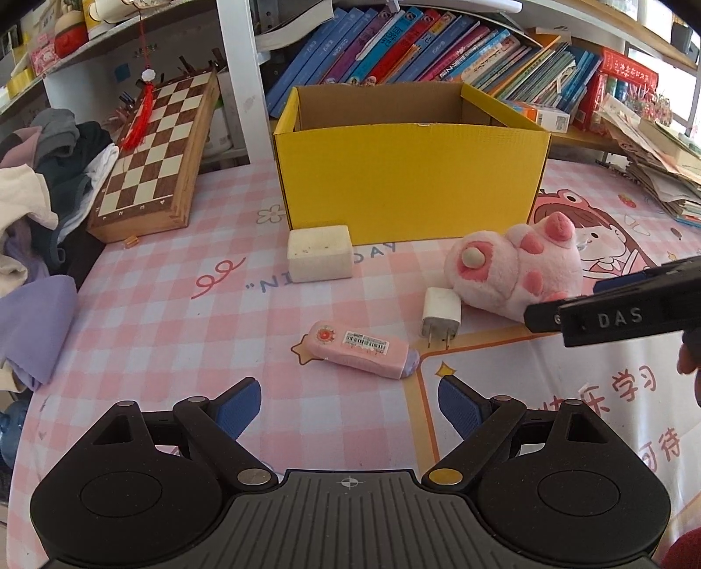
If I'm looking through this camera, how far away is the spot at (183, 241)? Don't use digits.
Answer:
thirty-three centimetres
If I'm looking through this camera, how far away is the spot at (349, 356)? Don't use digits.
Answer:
twenty-one centimetres
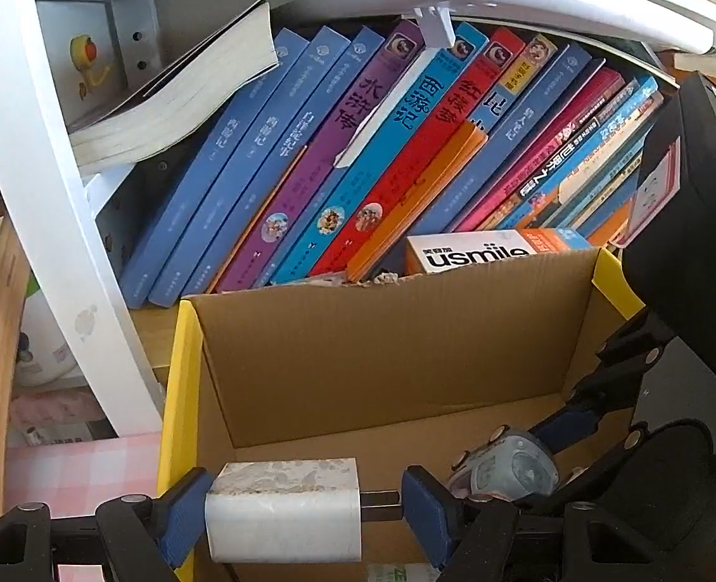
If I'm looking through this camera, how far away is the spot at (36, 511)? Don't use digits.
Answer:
seven centimetres
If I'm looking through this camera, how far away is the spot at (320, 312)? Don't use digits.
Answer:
twenty-three centimetres
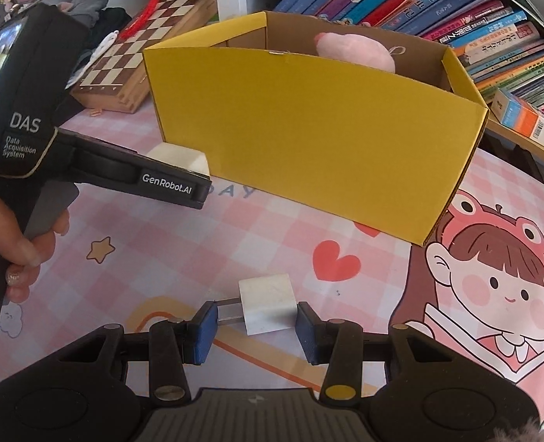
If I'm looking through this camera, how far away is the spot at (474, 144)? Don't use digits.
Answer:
thirteen centimetres
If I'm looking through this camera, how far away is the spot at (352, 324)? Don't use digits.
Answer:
nine centimetres
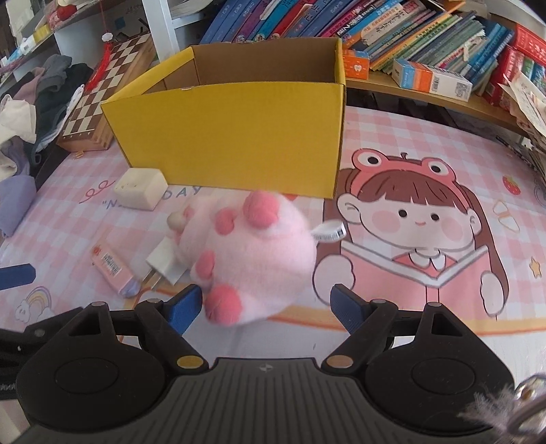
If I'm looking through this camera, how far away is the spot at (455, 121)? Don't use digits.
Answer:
forty centimetres
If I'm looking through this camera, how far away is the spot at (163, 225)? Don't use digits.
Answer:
twenty-five centimetres
